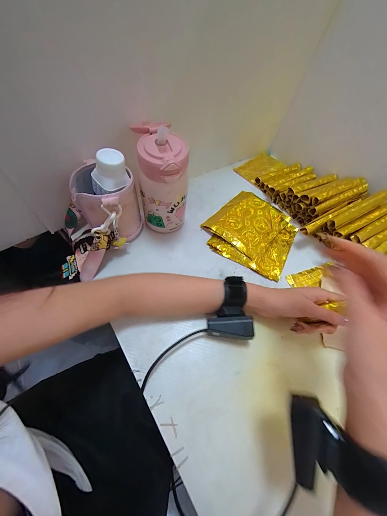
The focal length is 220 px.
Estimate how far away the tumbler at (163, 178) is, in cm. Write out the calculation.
Opposite edges: (156, 123), (171, 231)
Real size ≈ 19.6 cm
Apparent size = √((171 − 156)² + (231 − 123)²) = 109 px
Depth = focal length × real size ÷ apparent size = 220 × 19.6 ÷ 109 = 39.6 cm
